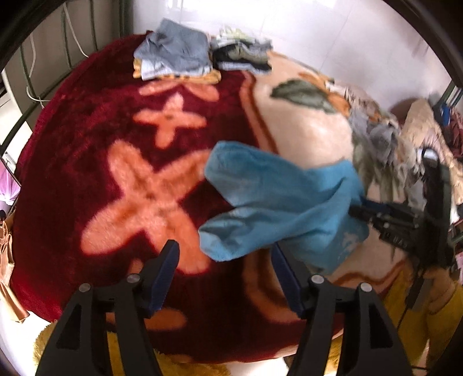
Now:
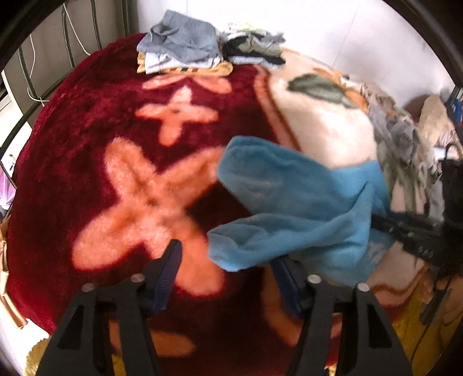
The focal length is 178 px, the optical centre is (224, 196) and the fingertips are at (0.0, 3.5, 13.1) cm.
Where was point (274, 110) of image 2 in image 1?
[256, 117]
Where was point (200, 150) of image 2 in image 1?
[190, 152]
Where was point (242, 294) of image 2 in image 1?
[226, 273]
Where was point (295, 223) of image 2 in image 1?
[271, 215]
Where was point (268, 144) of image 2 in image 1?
[248, 148]
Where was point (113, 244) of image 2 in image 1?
[117, 232]
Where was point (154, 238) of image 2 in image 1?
[153, 226]
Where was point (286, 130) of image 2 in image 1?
[266, 135]
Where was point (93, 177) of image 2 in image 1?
[98, 175]
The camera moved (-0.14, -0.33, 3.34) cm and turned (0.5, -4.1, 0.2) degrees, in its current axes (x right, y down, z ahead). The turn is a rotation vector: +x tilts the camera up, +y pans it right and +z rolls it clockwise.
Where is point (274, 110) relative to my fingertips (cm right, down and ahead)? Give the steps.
Same point in image 1: (256, 117)
Lens distortion: too large to triangulate
Estimated depth ≈ 21.6 cm
Right of the camera ≈ 6.9 cm
Down from the camera ≈ -11.8 cm
From the fingertips = (right, down, depth) - fingertips = (6.9, -11.8, 21.6) - (0.0, 3.5, 13.1) = (6.9, -15.3, 8.5) cm
Would the fingertips close on that exact spot? no
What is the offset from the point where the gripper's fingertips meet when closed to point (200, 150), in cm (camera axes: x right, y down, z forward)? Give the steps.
Same point in image 1: (190, 152)
Lens distortion: small
Corrected for the turn = (190, 152) rotated by (-0.5, 4.1, -0.2) degrees = (203, 154)
Parallax in y = 154 - 150 = 4 px, too small to triangulate
Estimated depth ≈ 17.7 cm
Right of the camera ≈ -2.5 cm
Down from the camera ≈ -4.8 cm
From the fingertips = (right, down, depth) - fingertips = (-2.5, -4.8, 17.7) - (0.0, 3.5, 13.1) = (-2.5, -8.3, 4.6) cm
Would the fingertips close on that exact spot? no
